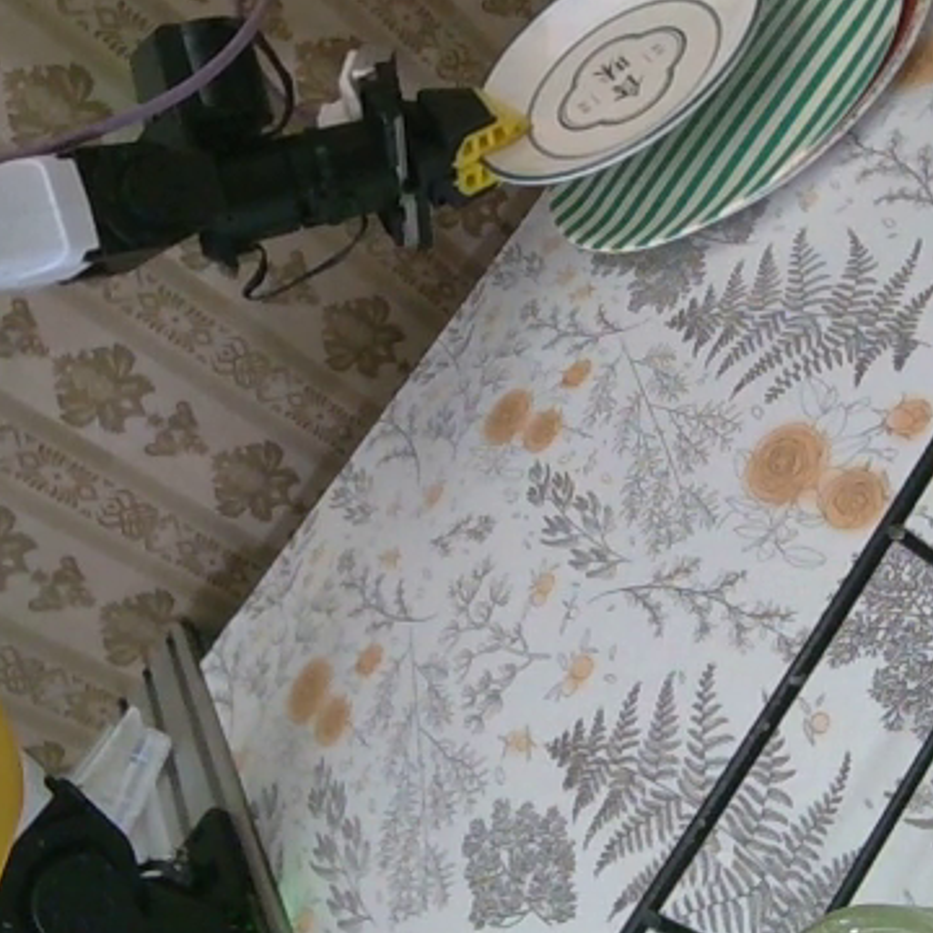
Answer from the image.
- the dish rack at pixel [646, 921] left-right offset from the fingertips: right 1.3 in
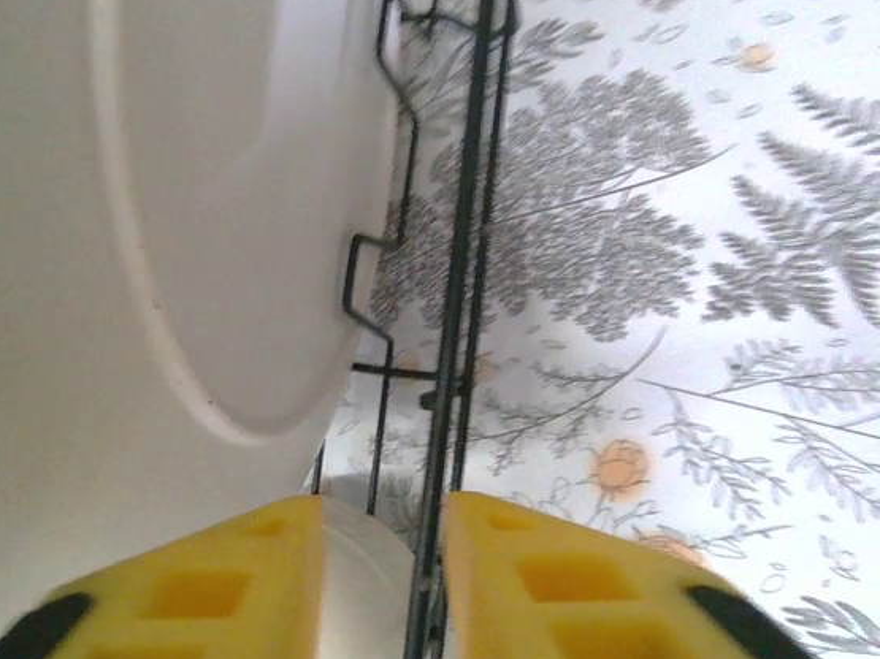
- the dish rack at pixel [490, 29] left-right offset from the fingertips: right 1.1 in
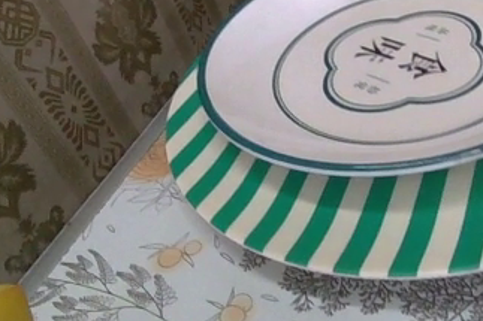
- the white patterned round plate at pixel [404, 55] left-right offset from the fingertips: right 1.8 in
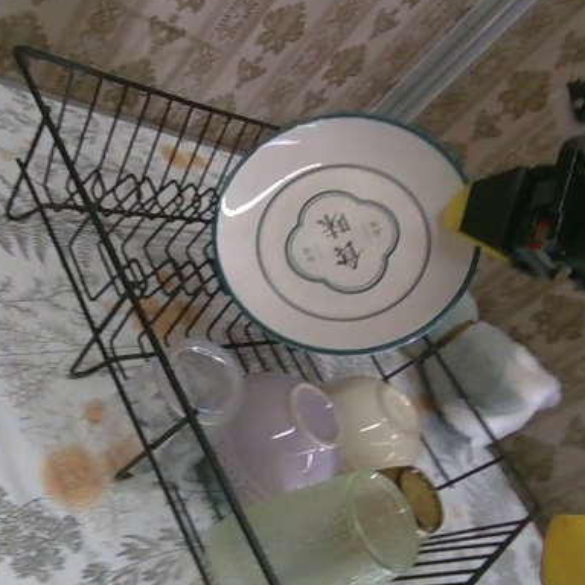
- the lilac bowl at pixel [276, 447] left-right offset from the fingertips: right 1.1 in
